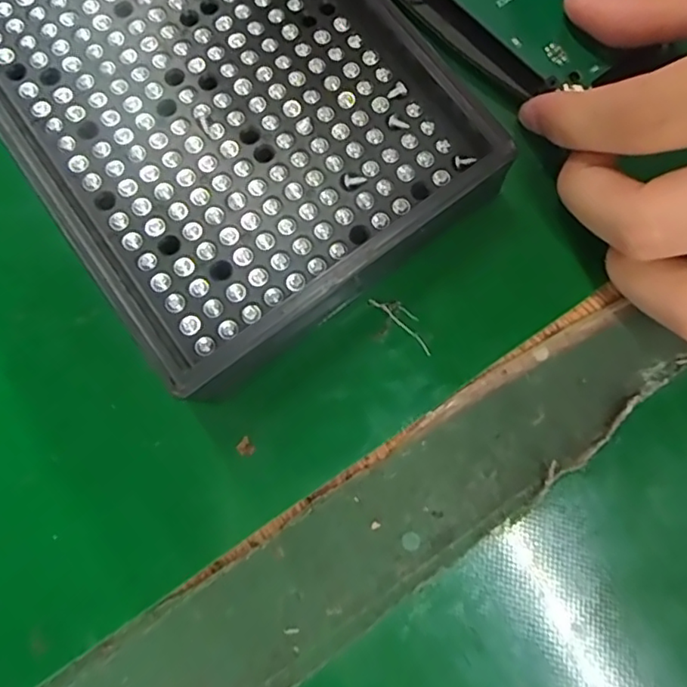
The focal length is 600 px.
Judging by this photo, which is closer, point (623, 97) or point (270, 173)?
point (623, 97)

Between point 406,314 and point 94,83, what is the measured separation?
9.5cm

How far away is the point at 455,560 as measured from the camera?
0.137 m

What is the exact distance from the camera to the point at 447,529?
0.138m

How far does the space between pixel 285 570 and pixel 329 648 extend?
0.059 ft

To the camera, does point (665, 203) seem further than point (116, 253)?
No

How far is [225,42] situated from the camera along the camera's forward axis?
0.470 ft

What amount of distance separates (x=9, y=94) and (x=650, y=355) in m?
0.167

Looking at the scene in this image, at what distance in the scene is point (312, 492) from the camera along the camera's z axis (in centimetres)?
14.4

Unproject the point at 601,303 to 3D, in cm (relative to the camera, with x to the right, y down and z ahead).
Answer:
(6.5, -1.0, 14.6)

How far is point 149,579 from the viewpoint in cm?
14.2

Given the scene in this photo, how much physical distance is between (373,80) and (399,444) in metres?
0.088

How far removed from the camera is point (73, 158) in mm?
141

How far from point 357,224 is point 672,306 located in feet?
0.230

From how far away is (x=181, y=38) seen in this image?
144mm

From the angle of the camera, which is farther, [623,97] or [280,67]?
[280,67]

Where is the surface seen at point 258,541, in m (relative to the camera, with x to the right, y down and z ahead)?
(-0.018, 0.043, 0.143)

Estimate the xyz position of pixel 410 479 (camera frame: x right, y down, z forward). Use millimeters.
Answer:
(16, 30, 141)

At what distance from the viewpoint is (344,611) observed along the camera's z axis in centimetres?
13.7

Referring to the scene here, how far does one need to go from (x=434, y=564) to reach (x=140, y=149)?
0.381 feet

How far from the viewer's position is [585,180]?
0.129 meters
